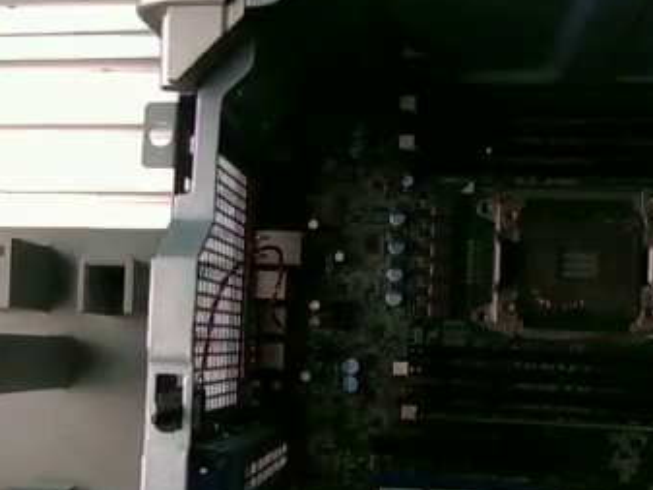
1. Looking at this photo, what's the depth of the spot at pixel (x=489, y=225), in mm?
393 mm
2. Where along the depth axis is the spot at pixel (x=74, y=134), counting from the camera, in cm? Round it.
45 cm
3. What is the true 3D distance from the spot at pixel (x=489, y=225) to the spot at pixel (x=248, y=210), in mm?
122 mm
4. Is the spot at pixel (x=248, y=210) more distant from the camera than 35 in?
nope
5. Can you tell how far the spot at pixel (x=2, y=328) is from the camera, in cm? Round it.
44 cm
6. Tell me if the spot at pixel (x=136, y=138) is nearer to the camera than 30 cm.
nope
